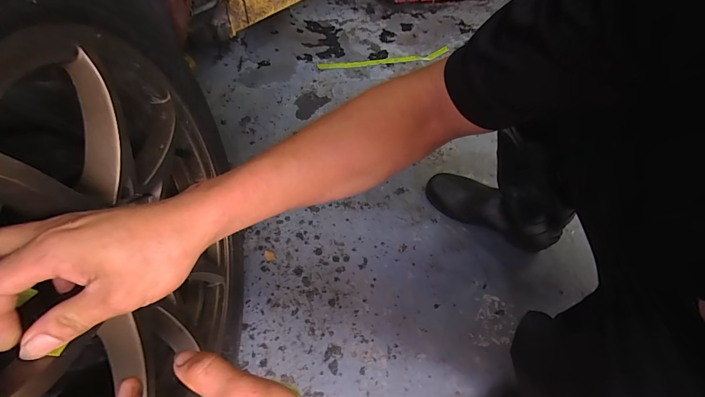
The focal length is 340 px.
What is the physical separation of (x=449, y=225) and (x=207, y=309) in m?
0.472

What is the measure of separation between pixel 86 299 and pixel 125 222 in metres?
0.052

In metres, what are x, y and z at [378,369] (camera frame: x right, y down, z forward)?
(0.044, 0.285, 0.558)

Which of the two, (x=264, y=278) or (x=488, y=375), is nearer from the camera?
(x=488, y=375)

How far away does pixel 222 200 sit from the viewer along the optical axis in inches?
9.75

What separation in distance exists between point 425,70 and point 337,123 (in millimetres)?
99

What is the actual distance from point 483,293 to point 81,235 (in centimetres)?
60.7

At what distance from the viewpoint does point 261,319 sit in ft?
1.960

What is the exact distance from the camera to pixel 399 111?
29.6 cm

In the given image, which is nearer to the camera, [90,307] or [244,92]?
[90,307]

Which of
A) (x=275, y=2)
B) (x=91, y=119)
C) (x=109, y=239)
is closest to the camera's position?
(x=109, y=239)

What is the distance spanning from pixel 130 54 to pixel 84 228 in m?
0.225

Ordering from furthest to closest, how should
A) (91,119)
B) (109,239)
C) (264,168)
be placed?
(91,119)
(264,168)
(109,239)

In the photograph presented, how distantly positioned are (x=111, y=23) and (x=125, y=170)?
13.8 cm

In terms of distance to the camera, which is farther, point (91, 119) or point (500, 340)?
point (500, 340)

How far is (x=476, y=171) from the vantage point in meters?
0.752

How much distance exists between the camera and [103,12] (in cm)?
30.3

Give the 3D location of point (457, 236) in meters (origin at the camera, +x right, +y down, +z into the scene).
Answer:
(0.213, 0.078, 0.681)

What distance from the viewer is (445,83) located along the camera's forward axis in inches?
11.37

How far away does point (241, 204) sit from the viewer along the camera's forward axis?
0.255 metres

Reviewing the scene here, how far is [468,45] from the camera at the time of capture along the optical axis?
0.287 metres

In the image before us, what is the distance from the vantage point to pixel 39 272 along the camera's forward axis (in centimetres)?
19.7

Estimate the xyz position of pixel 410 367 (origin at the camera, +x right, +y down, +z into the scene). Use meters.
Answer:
(0.097, 0.282, 0.560)
